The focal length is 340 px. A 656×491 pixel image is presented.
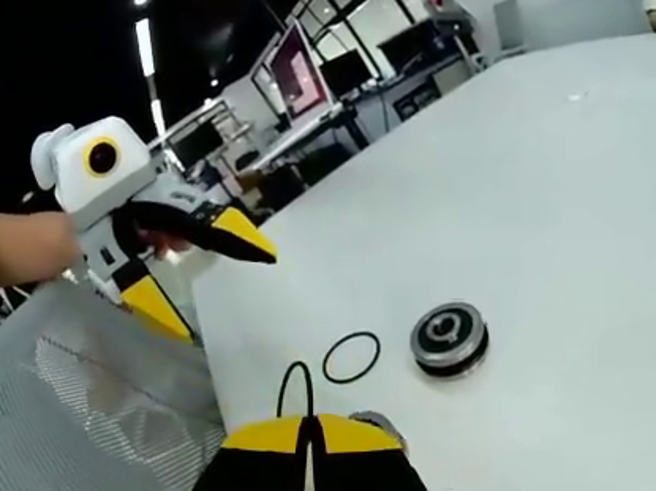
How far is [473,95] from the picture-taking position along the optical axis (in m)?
0.614

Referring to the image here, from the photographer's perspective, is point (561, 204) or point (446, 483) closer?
point (446, 483)

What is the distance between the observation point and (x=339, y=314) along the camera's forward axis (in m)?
0.266

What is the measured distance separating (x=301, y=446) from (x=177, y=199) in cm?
19.4

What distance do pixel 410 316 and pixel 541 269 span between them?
0.094m

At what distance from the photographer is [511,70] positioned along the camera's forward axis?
643 millimetres

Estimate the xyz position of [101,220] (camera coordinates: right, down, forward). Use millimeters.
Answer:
(-161, -18, 200)

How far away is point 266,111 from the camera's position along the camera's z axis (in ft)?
12.674

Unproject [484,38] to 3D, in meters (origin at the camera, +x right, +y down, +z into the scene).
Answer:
(1.007, -1.305, 1.655)

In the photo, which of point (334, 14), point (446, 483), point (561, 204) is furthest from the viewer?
point (334, 14)

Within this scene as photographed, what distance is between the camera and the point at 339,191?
547mm

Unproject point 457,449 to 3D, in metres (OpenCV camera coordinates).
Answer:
(0.060, 0.093, 0.124)

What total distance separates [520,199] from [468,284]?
0.335ft

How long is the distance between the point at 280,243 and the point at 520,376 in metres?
0.397

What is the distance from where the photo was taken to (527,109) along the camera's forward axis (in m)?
0.398

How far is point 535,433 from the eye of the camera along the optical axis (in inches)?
4.23

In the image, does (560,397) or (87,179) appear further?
(87,179)

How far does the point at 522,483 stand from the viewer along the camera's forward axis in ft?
0.302

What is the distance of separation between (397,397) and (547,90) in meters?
0.519

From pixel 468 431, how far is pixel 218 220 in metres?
0.188

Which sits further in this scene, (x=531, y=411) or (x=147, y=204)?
(x=147, y=204)

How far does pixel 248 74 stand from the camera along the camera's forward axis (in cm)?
385.0

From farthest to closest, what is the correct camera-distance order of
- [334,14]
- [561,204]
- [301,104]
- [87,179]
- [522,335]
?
[334,14] → [301,104] → [561,204] → [87,179] → [522,335]
